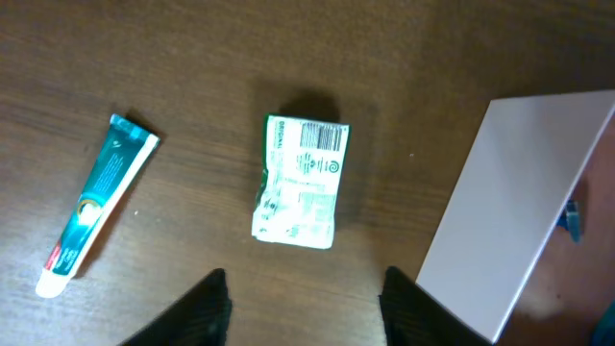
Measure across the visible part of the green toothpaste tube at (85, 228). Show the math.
Real size ≈ 14.5 cm
Edge pixels: (51, 297), (137, 125)
Size in the image = √((137 - 51)² + (297 - 125)²) = 192 px
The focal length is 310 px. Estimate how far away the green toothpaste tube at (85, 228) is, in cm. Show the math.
Distance = focal length × real size / size in the image = 310 × 14.5 / 192 = 23.4 cm
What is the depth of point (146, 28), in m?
0.214
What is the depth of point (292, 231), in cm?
20.8
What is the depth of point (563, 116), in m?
0.151
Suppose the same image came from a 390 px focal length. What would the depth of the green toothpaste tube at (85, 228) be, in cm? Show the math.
Distance = focal length × real size / size in the image = 390 × 14.5 / 192 = 29.5 cm
